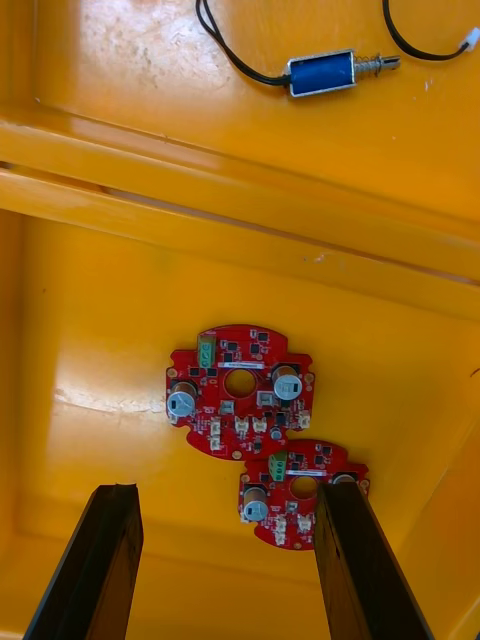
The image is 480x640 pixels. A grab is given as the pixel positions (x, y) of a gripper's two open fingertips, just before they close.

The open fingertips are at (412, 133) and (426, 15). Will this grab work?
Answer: No

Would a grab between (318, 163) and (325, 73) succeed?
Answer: No

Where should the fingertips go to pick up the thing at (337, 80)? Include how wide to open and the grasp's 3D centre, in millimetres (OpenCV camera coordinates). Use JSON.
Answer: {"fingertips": [[309, 122], [317, 26]], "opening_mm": 40, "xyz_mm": [39, -110, 183]}

